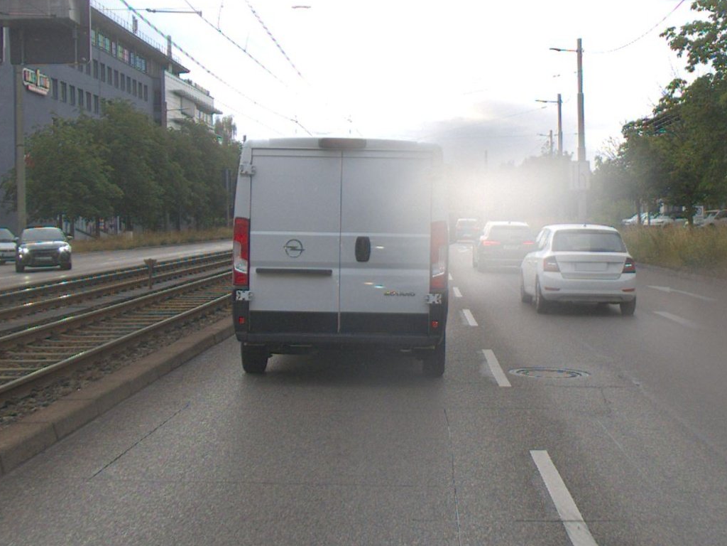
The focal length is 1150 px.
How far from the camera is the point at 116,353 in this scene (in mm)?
12862

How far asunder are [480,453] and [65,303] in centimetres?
1495

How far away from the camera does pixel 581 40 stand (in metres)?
66.0

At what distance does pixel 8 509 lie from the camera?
246 inches

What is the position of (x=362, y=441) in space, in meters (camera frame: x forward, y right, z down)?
(8.11, 0.00, 1.12)

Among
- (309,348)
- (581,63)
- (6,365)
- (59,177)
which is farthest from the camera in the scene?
(59,177)

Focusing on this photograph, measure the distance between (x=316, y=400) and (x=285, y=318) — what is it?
2.37 ft

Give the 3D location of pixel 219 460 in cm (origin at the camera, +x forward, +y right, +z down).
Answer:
(749, -92, 114)

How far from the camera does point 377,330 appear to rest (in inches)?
391

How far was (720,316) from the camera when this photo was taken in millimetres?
18629

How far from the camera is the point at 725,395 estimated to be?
407 inches

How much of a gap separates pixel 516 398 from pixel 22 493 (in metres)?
4.75

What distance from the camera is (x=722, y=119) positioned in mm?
28351

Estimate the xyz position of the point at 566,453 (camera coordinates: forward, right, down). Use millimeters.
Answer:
(7778, 1380, 1167)

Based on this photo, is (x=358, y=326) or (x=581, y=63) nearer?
(x=358, y=326)

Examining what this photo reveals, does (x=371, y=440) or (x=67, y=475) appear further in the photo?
(x=371, y=440)

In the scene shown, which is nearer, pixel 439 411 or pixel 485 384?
pixel 439 411

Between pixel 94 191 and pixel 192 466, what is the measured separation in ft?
228

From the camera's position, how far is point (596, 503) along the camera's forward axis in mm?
6405

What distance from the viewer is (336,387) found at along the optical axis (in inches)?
421

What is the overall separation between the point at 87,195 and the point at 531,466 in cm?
6853

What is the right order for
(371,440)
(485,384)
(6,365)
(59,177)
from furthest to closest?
(59,177)
(6,365)
(485,384)
(371,440)

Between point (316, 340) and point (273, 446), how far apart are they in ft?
6.75
